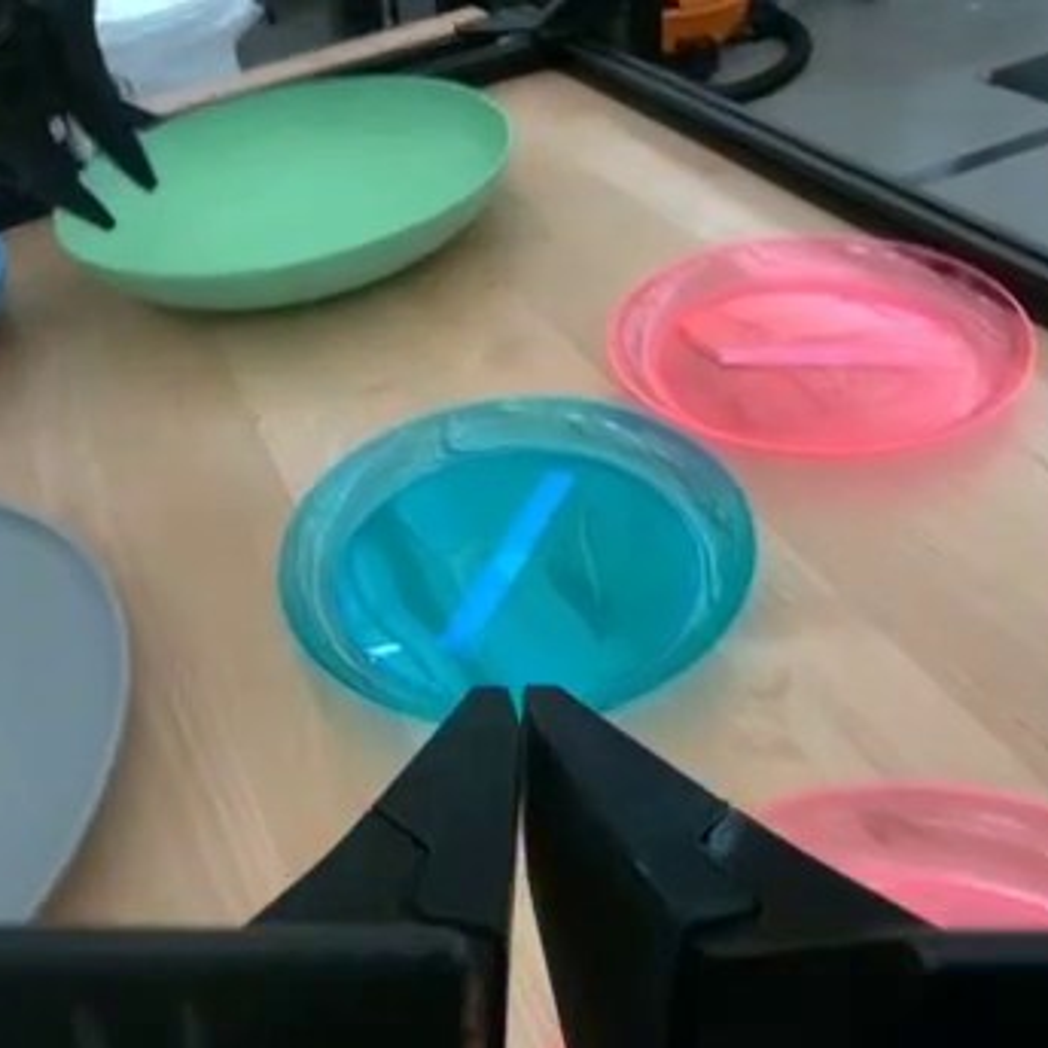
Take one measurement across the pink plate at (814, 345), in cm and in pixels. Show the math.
Real size ≈ 15.8 cm
Edge pixels: (610, 347), (1034, 347)
Apparent size = 1034 - 610 = 424 px
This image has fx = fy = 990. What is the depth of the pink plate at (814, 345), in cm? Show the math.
Distance from the camera = focal length * real size / apparent size = 990 * 15.8 / 424 = 36.9 cm
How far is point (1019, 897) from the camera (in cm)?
22.8
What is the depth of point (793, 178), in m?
0.506
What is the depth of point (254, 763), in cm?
29.4
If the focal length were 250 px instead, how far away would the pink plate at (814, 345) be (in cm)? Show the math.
Distance from the camera = focal length * real size / apparent size = 250 * 15.8 / 424 = 9.3 cm
